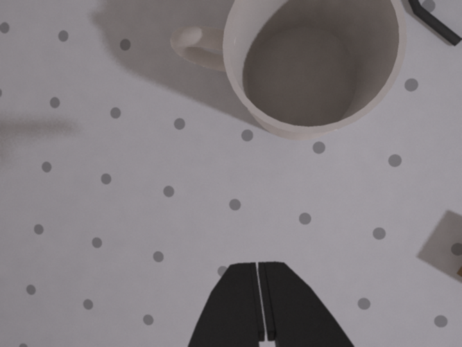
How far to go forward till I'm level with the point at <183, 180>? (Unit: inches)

~5.0 inches

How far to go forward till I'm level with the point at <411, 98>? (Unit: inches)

~4.9 inches

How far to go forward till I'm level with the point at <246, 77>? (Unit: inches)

~5.4 inches

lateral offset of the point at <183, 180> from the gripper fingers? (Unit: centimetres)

left 3.9 centimetres

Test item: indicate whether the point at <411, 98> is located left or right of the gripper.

right

